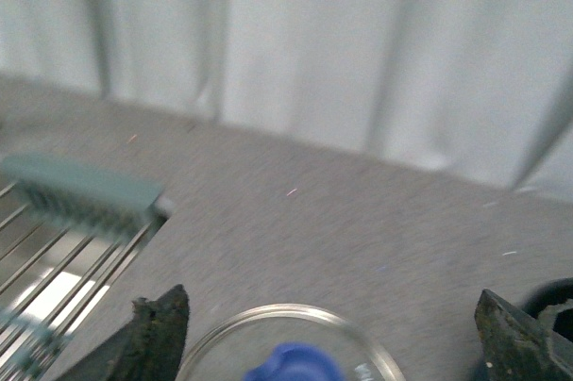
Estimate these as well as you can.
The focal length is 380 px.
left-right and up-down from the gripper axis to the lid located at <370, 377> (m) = right by 0.046; down by 0.162
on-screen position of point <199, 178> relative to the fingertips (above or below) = above
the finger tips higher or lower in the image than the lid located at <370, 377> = higher
